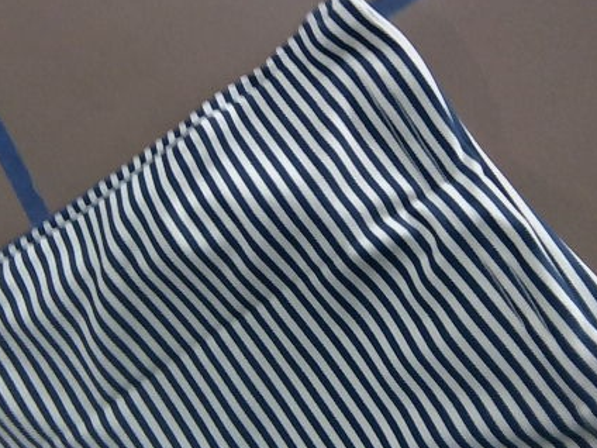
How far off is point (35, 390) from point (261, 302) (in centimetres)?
10.2

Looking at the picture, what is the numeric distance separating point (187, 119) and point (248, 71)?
31 mm

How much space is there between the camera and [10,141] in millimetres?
277

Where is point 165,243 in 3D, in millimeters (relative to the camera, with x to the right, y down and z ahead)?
(-51, 7, 250)

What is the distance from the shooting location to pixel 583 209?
0.237 meters

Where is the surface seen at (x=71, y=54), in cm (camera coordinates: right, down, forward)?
(-9.8, -7.3, 27.4)

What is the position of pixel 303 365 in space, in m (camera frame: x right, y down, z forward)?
(0.002, 0.053, 0.247)

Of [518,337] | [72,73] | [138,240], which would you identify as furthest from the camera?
[72,73]

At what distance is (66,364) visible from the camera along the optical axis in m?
0.262

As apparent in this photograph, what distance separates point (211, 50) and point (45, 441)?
0.568ft

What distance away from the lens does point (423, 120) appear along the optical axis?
24.0 cm

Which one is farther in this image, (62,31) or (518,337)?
(62,31)

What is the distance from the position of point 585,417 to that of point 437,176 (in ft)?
0.310

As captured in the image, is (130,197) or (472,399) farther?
(130,197)

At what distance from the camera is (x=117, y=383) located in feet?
0.849

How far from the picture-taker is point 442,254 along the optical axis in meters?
0.234

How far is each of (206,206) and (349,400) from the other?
9.0 cm

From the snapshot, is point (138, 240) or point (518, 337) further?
point (138, 240)

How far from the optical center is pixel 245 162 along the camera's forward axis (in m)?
0.249

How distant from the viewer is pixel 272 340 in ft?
0.818

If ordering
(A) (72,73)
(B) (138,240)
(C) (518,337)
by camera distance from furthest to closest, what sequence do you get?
(A) (72,73) → (B) (138,240) → (C) (518,337)

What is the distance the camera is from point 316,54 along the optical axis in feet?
0.816
